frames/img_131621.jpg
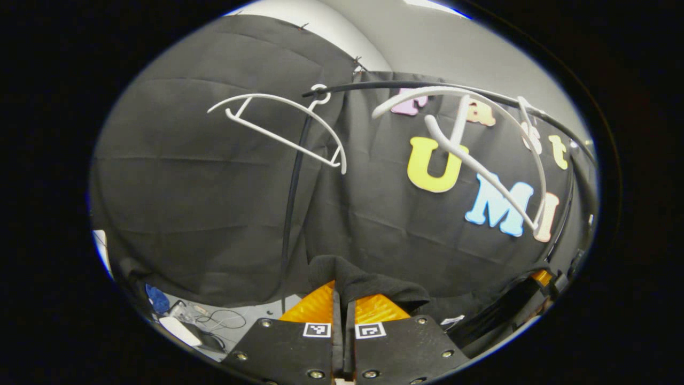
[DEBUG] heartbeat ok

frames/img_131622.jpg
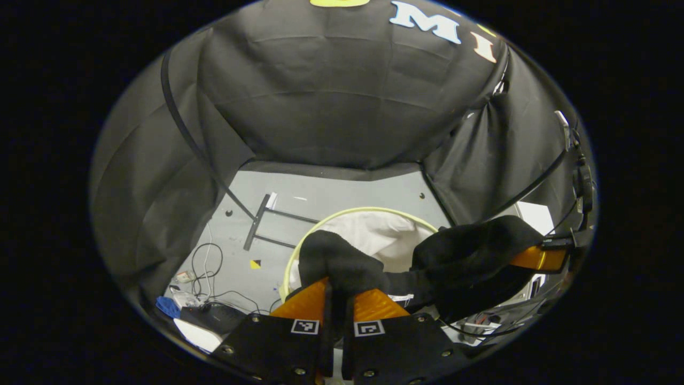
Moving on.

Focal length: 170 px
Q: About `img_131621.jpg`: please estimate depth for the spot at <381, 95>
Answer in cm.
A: 97.7 centimetres.
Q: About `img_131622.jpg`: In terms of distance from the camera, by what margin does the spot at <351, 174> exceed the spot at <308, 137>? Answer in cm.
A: 23.8 centimetres.
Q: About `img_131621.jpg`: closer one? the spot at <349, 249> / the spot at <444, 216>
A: The spot at <444, 216>.
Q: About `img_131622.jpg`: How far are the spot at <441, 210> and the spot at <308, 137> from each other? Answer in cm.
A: 101.5 centimetres.
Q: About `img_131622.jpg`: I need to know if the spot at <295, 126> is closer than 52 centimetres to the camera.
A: No.
